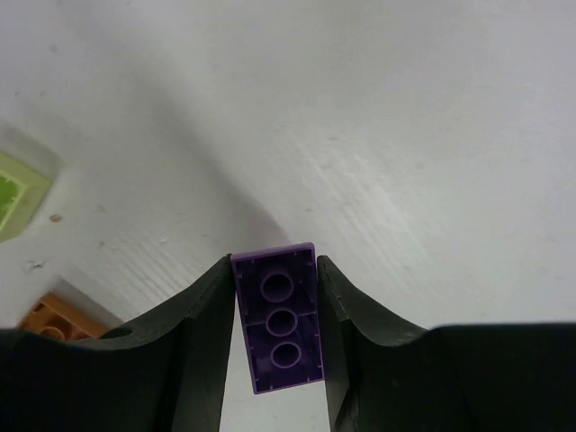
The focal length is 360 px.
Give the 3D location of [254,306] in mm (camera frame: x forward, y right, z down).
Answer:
(135, -13, 33)

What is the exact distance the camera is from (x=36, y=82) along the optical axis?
0.530 feet

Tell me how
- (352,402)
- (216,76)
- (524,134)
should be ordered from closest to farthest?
(352,402) → (216,76) → (524,134)

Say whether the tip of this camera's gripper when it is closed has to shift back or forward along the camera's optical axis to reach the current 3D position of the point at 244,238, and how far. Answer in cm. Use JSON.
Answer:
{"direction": "forward", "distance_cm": 3.6}

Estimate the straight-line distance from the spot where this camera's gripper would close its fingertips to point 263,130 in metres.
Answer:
0.069

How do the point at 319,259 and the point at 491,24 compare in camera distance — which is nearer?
the point at 319,259

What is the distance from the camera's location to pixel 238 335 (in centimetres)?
19.5

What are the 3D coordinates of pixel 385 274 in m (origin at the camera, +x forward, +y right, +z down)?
(0.198, 0.053, 0.031)

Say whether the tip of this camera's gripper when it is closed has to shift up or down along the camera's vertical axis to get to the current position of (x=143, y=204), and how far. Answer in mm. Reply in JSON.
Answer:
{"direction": "up", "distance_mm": 26}

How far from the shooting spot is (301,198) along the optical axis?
7.27 inches

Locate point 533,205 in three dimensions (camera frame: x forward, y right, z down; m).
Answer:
(0.200, 0.138, -0.007)

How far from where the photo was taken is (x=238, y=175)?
179 mm

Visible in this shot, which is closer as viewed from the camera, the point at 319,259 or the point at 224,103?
the point at 319,259

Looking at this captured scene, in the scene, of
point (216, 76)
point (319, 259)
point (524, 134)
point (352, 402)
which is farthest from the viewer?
point (524, 134)

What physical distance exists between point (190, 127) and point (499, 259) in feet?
0.607

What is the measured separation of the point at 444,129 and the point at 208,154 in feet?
0.403

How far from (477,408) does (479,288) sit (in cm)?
20.1

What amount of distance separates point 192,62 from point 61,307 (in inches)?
5.38

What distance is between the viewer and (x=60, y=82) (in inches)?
6.40

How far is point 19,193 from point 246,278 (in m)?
0.105

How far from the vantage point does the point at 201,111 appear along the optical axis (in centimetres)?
17.2

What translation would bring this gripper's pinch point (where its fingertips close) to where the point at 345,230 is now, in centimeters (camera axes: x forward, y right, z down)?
(4.1, 3.5, -1.3)

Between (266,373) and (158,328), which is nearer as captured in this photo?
(158,328)

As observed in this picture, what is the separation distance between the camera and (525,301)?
0.211 metres

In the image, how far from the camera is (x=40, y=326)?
173 mm

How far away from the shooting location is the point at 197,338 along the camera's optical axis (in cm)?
8.1

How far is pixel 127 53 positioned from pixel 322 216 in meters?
0.122
